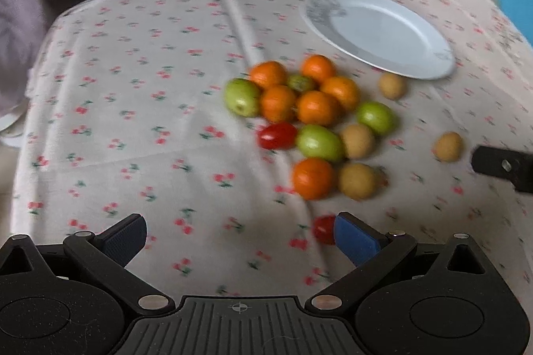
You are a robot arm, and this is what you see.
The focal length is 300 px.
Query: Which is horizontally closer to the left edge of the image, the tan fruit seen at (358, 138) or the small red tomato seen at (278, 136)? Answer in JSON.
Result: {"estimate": "the small red tomato"}
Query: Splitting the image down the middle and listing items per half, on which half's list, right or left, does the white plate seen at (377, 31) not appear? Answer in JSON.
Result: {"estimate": "left"}
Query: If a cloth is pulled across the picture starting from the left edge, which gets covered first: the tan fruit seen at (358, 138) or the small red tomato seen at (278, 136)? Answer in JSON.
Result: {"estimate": "the small red tomato"}
